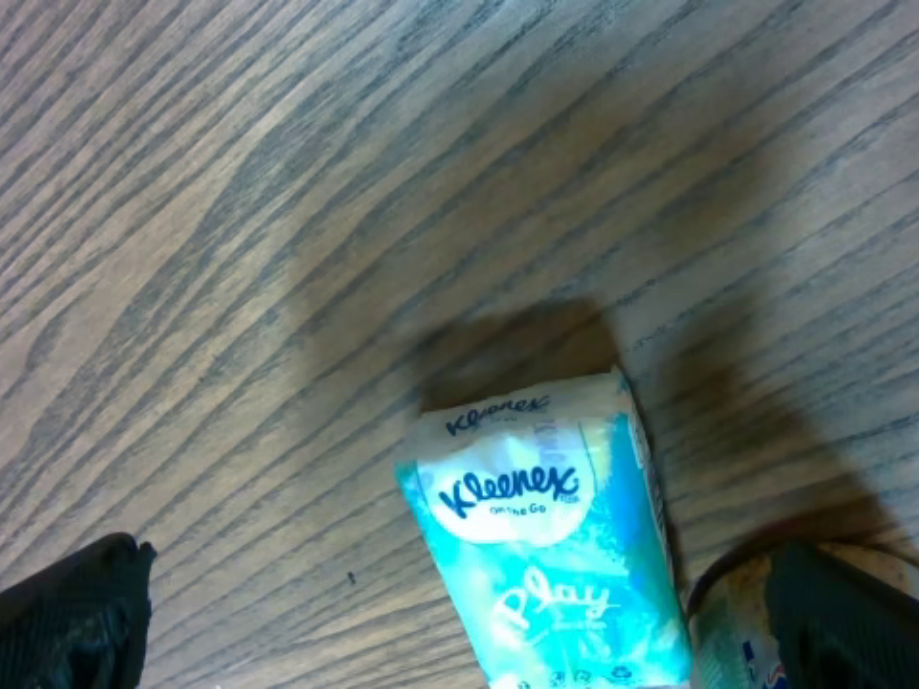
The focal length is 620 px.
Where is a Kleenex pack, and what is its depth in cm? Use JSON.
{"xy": [523, 471], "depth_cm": 12.8}
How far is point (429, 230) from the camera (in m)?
0.140
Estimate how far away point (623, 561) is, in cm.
13.2
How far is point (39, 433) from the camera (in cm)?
18.1
